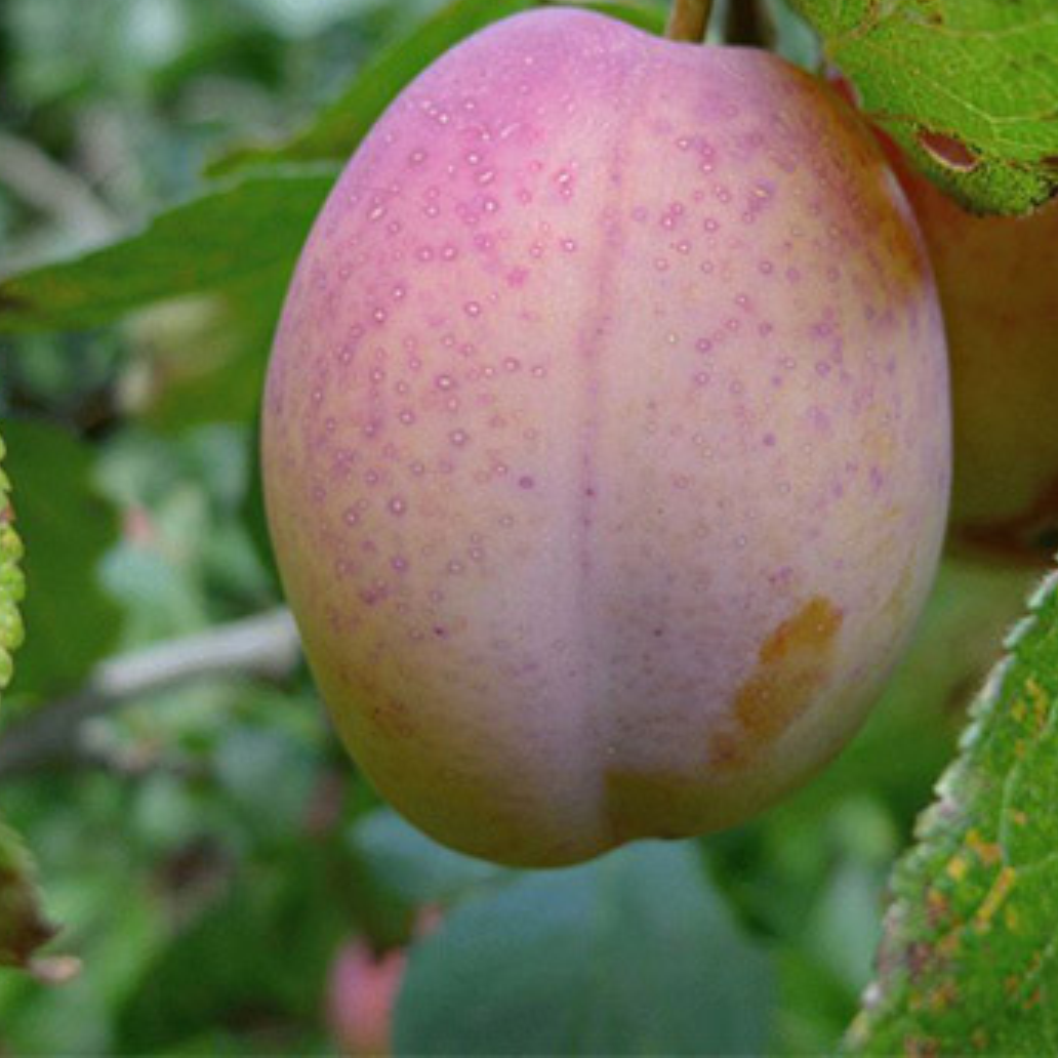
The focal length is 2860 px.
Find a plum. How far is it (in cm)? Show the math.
Pixel: (607, 435)
Endpoints: (564, 859), (644, 35)
Size in pixels = √((644 − 564)² + (859 − 35)²) = 828 px
True size ≈ 4.7 cm
Distance from the camera = focal length × true size / size in pixels = 2860 × 4.7 / 828 = 16.2 cm
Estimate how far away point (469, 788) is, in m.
0.17
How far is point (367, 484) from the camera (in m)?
0.16
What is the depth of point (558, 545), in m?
0.16
